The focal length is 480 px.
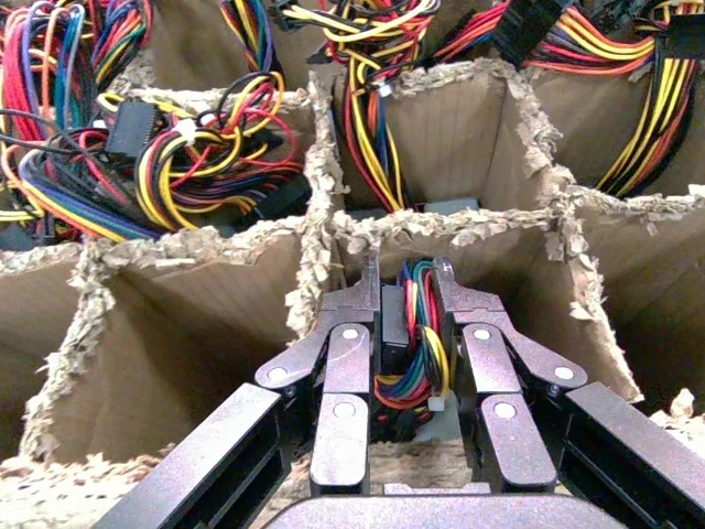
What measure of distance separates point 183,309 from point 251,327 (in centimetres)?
3.9

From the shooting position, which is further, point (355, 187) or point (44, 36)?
point (355, 187)

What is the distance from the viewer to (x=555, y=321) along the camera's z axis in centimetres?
18.0

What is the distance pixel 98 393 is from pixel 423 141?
18.6 centimetres

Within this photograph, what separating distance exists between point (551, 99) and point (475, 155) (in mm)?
51

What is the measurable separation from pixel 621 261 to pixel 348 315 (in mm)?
150

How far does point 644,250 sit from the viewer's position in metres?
0.200

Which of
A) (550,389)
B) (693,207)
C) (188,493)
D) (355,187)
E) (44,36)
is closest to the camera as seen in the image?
(188,493)

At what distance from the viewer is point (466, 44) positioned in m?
0.239

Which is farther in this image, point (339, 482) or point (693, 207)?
point (693, 207)

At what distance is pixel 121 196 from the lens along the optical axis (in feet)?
0.618

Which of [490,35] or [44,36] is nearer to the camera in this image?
[44,36]

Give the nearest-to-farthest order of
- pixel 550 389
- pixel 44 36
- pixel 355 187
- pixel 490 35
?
pixel 550 389 → pixel 44 36 → pixel 490 35 → pixel 355 187

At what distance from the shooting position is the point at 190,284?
20.9 centimetres

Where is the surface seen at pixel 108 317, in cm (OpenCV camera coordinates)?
(-9.5, 2.1, 19.0)

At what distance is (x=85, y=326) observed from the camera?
7.04 inches

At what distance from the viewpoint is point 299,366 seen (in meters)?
0.102

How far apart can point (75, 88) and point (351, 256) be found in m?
0.146

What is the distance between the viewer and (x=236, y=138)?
8.20 inches

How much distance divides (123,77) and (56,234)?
81mm

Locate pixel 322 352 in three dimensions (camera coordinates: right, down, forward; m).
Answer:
(-0.007, 0.020, 0.109)

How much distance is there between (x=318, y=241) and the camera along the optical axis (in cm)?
18.6

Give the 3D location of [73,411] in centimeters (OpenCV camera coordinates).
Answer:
(-9.6, 5.1, 16.8)
